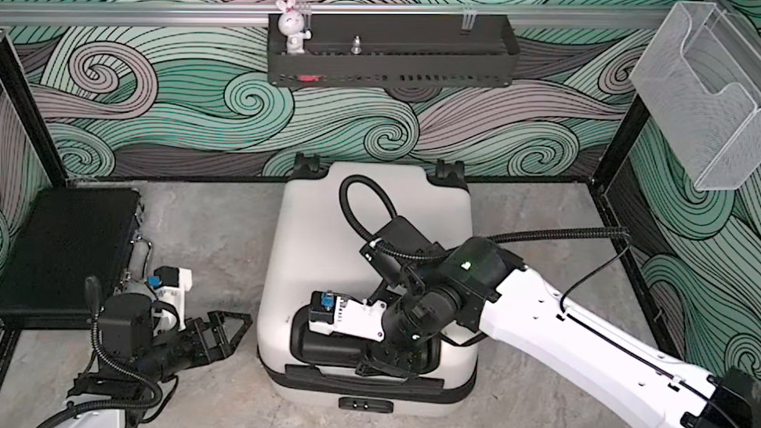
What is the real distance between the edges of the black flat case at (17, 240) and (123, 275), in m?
0.227
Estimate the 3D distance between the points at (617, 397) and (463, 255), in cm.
17.7
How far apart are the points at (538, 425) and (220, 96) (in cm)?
81.5
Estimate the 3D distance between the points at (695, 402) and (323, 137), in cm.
86.9
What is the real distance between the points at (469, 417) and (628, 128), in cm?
67.3
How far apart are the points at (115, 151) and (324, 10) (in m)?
0.549
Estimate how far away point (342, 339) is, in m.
0.677
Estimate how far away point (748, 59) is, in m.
0.838
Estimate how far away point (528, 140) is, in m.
1.209
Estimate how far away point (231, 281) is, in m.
1.073
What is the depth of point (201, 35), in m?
1.029
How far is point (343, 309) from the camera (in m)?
0.672
